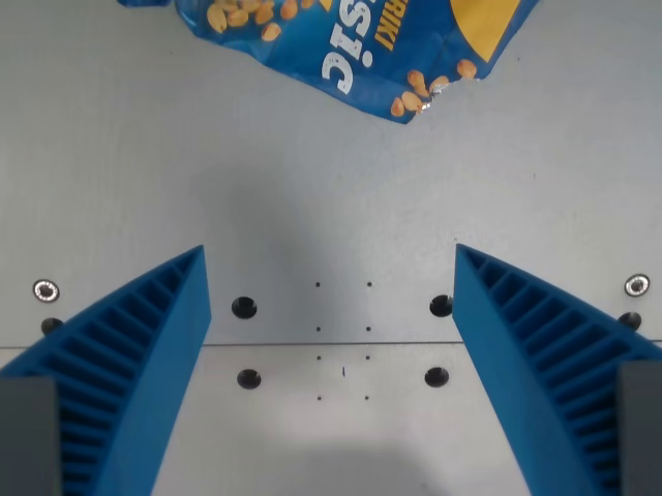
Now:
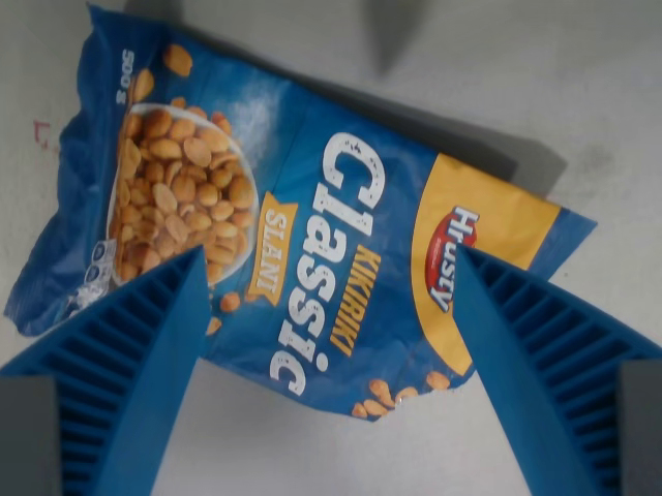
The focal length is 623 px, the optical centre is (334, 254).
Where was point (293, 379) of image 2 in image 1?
[342, 78]
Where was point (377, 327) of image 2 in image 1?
[416, 21]
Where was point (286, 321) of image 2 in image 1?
[336, 24]
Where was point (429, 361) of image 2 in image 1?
[460, 49]
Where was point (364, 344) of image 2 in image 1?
[404, 38]
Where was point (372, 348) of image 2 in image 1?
[411, 41]
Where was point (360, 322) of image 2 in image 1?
[401, 19]
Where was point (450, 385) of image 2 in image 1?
[476, 74]
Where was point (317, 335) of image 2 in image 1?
[363, 35]
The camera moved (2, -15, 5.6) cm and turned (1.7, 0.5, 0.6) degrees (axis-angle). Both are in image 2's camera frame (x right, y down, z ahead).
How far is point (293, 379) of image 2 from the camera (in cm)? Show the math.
In image 1: (342, 78)
Lens distortion: small
Without the rotation = (342, 78) rotated by (-1.7, -0.5, -0.6) degrees = (335, 98)
Disparity in y = 98 − 379 = -281 px
Pixels from centre = 98 − 254 = -156 px
Depth = (focal length × move down − pixels from centre × move ahead) / disparity = (623 × (-15) − (-156) × 5.6) / (-281) = (-9345 − (-873.6)) / (-281) = -8471.4 / (-281) = 30.1 cm
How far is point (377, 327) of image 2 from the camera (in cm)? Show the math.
In image 1: (416, 21)
Lens distortion: small
Without the rotation = (416, 21) rotated by (-1.7, -0.5, -0.6) degrees = (407, 41)
Disparity in y = 41 − 327 = -286 px
Pixels from centre = 41 − 254 = -213 px
Depth = (focal length × move down − pixels from centre × move ahead) / disparity = (623 × (-15) − (-213) × 5.6) / (-286) = (-9345 − (-1192.8)) / (-286) = -8152.2 / (-286) = 28.5 cm
